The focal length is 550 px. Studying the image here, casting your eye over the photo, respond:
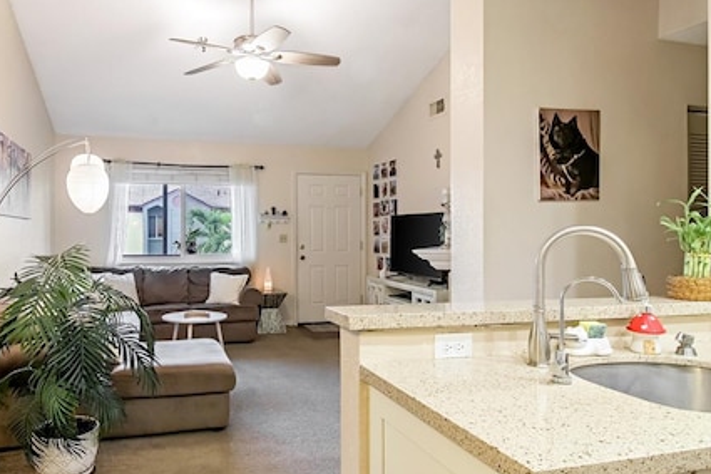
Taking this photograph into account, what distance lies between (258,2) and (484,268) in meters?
2.70

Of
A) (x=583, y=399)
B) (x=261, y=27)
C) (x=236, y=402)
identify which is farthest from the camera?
(x=261, y=27)

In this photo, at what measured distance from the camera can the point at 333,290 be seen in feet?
23.4

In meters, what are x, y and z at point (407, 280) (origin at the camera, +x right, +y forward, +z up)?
(0.49, 5.61, -0.42)

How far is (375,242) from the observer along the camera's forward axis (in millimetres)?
7110

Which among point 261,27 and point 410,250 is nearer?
point 261,27

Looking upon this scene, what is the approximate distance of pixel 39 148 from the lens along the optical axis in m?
5.19

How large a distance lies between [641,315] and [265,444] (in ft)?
7.10

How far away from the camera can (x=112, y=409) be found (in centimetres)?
263

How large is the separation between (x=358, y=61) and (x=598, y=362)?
4.20 m

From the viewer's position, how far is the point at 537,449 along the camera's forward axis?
40.8 inches

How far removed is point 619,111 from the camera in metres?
3.43

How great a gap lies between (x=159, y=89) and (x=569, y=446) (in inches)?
208

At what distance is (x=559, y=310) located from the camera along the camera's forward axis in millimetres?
1660

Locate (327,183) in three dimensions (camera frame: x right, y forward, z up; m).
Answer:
(-0.39, 7.10, 0.70)

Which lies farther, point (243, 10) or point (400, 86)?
point (400, 86)

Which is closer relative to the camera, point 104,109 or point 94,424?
point 94,424

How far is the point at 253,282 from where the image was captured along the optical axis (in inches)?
263

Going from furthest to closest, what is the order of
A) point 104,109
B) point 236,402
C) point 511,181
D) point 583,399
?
1. point 104,109
2. point 236,402
3. point 511,181
4. point 583,399

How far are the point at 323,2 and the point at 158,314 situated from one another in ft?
11.4

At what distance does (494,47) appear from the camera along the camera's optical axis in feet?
10.1

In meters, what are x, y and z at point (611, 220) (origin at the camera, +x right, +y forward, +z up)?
(1.48, 3.45, 0.11)

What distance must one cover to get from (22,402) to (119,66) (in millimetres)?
3465
